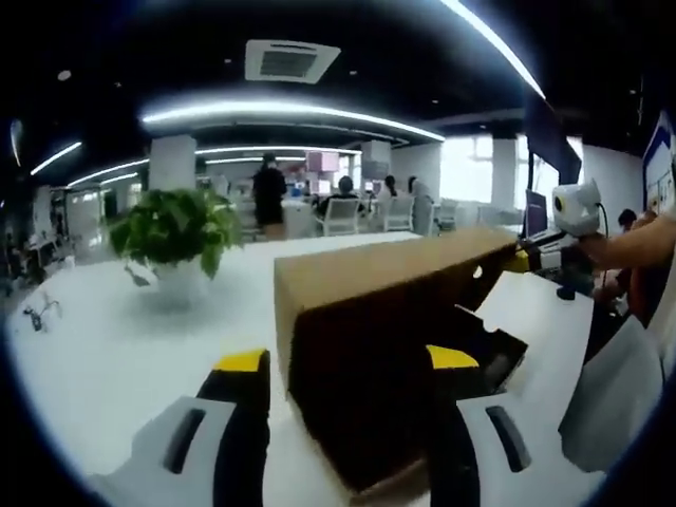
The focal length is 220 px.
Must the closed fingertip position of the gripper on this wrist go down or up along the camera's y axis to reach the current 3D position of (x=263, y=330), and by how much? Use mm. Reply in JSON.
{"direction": "down", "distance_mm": 107}

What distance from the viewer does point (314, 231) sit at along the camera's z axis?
3.188 meters

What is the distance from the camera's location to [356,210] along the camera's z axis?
294.1 cm

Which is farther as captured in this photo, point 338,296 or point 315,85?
point 315,85

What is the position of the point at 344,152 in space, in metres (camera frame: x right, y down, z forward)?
(-0.043, -2.760, 5.806)

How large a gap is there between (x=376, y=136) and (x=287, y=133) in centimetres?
247.1

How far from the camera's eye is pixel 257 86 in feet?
8.190

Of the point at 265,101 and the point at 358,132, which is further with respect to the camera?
the point at 358,132

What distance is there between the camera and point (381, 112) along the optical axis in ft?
12.792

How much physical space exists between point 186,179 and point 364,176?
4203 millimetres

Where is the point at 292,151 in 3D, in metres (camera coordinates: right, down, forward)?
(-1.525, -2.809, 5.703)

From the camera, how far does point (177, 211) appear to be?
337 millimetres

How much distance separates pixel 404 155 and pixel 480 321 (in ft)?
23.000

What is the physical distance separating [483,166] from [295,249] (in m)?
5.258

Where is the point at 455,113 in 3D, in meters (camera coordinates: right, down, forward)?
(2.142, -2.706, 3.379)

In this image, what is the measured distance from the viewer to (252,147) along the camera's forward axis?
5227 millimetres

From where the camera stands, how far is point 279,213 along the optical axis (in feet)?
9.380

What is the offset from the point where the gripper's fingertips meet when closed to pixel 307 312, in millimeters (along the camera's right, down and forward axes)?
(-12, -27, -42)

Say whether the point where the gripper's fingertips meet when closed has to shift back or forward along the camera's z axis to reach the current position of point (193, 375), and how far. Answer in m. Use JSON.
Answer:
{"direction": "forward", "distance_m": 0.132}

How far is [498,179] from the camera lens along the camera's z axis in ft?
13.302

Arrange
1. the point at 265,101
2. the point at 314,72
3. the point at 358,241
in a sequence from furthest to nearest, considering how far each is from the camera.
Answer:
the point at 265,101 > the point at 314,72 > the point at 358,241

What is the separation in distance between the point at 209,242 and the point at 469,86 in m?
3.687

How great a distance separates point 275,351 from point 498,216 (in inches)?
202.96

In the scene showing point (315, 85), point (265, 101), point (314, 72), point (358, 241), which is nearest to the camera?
point (358, 241)

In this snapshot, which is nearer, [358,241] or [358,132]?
[358,241]

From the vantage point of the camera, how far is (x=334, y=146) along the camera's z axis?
6066 millimetres

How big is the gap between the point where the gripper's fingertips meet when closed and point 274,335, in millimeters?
322
